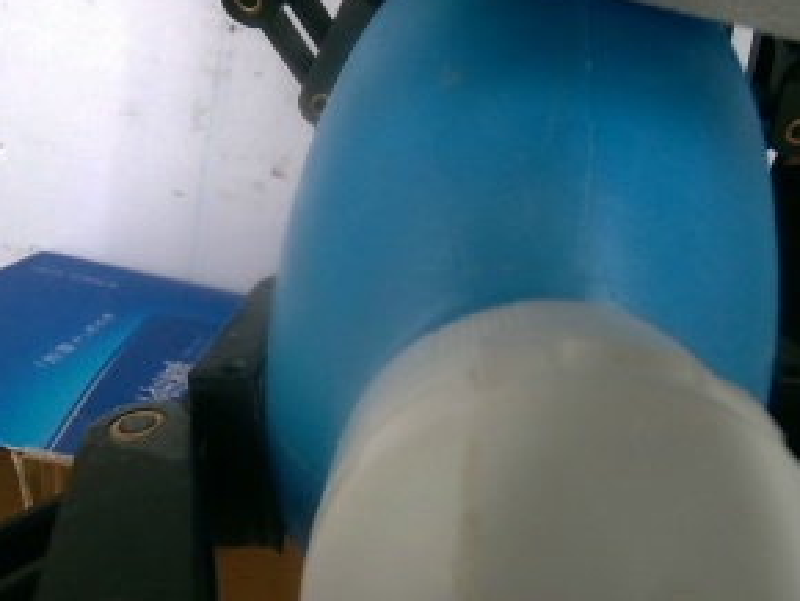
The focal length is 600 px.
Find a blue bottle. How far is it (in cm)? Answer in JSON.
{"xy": [533, 166], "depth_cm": 7.6}
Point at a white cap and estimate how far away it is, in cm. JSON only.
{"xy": [564, 470], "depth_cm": 5.4}
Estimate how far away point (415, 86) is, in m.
0.082
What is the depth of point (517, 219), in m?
0.074
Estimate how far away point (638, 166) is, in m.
0.077
